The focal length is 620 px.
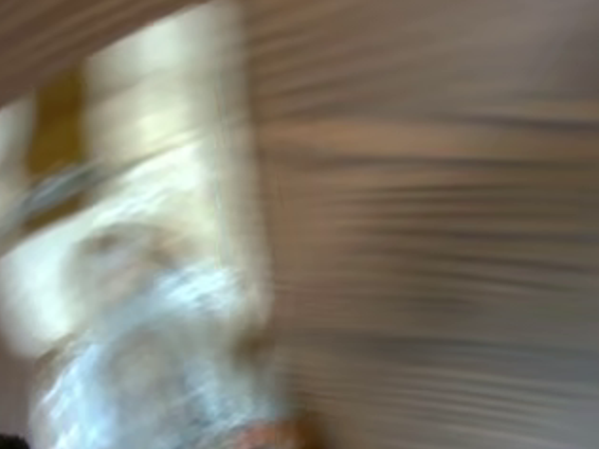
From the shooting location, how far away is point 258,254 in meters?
0.227

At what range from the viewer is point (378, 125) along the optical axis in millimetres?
194

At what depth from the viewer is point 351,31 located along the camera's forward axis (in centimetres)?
19.2

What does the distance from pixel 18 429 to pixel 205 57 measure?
22.9 centimetres

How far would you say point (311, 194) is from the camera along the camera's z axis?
0.210 meters

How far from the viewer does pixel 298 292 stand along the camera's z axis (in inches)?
8.72

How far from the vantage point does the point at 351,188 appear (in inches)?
7.98

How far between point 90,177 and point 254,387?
0.098 metres

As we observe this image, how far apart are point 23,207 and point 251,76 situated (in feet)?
0.363

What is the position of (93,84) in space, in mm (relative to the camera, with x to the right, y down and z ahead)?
(-78, -53, 240)

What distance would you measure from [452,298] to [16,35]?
0.209 m

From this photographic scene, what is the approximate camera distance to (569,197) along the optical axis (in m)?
0.170

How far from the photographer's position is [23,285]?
0.848 ft

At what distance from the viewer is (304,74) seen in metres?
0.203

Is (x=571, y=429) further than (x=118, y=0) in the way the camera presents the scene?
No

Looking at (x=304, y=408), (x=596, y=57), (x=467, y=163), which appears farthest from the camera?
(x=304, y=408)

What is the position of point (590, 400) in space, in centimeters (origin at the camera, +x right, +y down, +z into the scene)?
(8.7, 5.3, 17.8)

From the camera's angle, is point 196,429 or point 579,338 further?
point 196,429

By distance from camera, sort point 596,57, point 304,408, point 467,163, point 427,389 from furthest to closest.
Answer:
point 304,408
point 427,389
point 467,163
point 596,57

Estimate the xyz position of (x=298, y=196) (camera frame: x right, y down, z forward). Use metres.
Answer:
(0.000, -0.010, 0.213)

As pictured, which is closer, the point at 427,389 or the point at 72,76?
the point at 427,389

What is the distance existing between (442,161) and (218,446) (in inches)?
5.03

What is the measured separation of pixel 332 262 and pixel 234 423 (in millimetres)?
69
